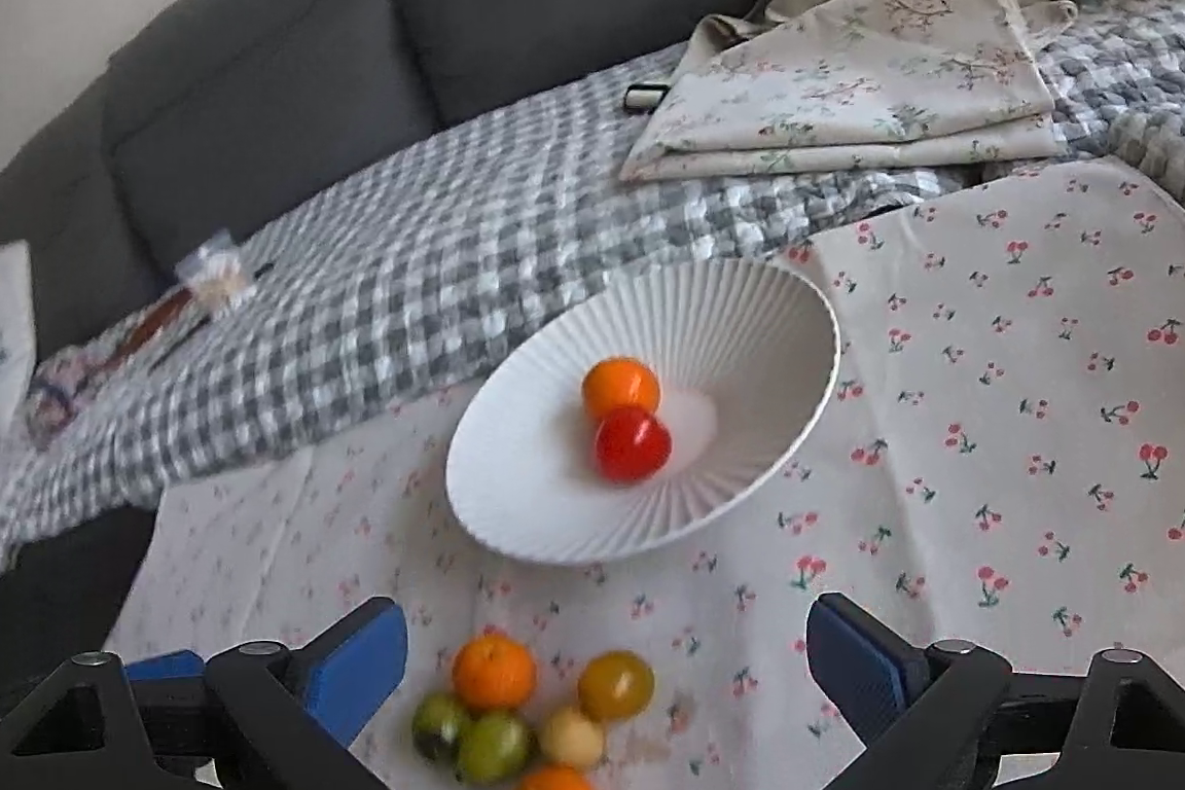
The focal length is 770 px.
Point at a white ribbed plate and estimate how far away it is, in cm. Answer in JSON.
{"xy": [741, 340], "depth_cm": 41.1}
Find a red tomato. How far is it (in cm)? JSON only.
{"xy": [633, 442], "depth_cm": 37.3}
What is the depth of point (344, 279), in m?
0.625
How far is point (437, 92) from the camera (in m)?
0.967
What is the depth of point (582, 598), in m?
0.354
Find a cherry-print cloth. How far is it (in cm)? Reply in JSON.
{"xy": [1072, 442], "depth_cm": 28.3}
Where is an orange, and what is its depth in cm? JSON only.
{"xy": [495, 671], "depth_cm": 31.2}
